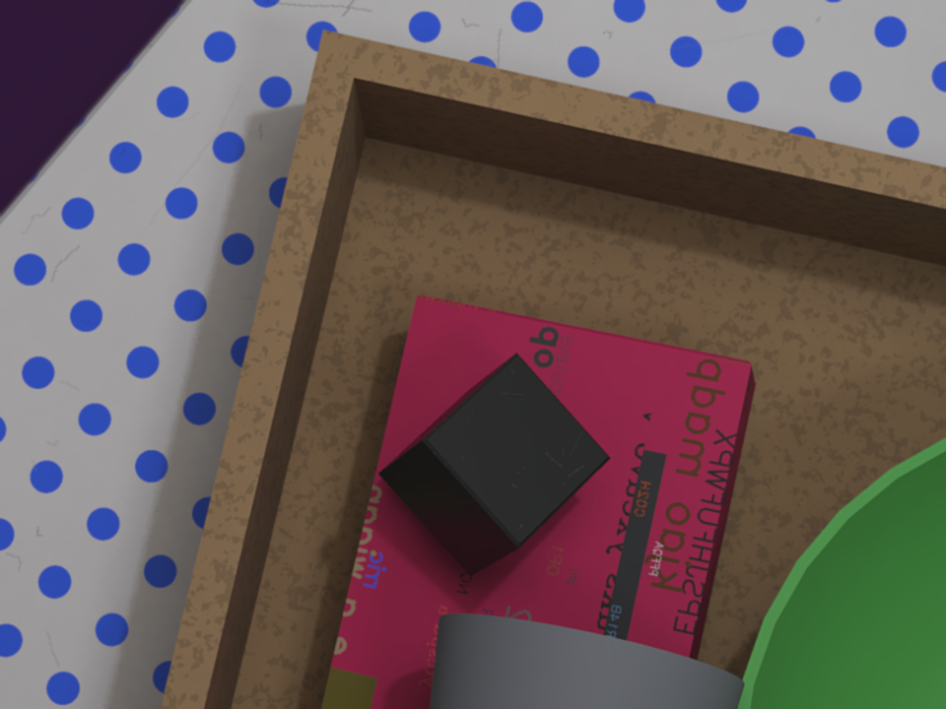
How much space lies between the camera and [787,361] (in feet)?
2.195

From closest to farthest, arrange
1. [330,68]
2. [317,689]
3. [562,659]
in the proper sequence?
[562,659]
[330,68]
[317,689]

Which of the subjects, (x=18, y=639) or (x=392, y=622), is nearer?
(x=392, y=622)

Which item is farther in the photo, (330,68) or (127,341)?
(127,341)

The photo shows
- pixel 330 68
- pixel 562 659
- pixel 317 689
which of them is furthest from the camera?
pixel 317 689

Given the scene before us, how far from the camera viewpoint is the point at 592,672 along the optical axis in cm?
53.7

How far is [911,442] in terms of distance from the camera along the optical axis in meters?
0.666

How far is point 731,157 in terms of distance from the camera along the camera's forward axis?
0.603 metres

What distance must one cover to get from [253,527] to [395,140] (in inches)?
5.02

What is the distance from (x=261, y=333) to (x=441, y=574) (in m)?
0.081

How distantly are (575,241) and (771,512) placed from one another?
94mm

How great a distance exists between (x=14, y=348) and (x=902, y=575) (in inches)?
10.06

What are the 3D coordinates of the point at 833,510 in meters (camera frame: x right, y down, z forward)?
(0.101, 0.044, 0.664)

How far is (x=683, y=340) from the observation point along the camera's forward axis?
670 mm

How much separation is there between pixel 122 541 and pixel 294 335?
0.101 m

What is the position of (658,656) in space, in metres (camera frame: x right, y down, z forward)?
(0.042, 0.069, 0.539)

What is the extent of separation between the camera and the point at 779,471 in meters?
0.665

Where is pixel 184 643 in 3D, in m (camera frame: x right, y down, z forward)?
(-0.072, 0.072, 0.588)

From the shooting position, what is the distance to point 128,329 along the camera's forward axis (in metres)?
0.673

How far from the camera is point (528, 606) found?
61.6cm

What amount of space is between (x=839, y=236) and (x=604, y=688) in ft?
0.604

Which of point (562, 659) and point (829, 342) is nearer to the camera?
point (562, 659)

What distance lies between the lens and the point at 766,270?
67.2 centimetres
